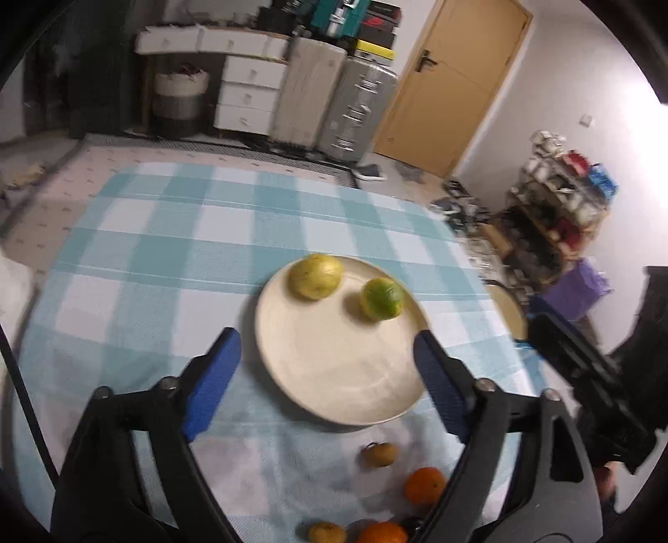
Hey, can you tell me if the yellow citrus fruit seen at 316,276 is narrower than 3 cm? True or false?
false
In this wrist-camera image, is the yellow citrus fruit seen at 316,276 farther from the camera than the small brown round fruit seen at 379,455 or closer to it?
farther
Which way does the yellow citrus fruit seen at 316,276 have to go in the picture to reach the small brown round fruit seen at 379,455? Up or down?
down
